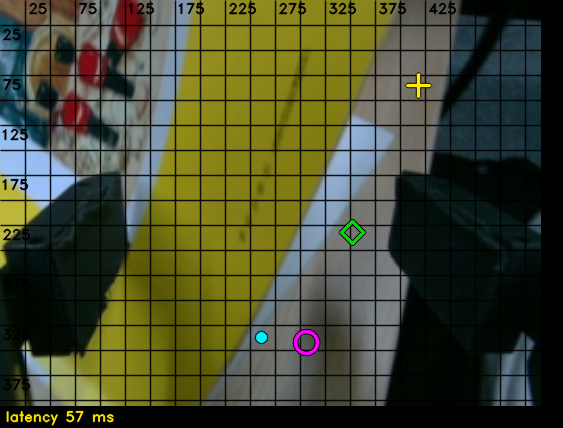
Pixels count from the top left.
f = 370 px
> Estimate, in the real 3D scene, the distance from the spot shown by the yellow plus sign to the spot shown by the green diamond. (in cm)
Roughly 9.1cm.
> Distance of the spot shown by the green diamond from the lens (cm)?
Looks like 14.5cm.
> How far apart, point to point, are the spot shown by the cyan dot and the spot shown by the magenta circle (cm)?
My estimate is 1.5cm.
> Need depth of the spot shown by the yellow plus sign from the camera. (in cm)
Approximately 18.8cm.
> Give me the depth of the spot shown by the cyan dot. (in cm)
12.3cm from the camera.
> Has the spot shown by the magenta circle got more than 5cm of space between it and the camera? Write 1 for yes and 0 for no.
1
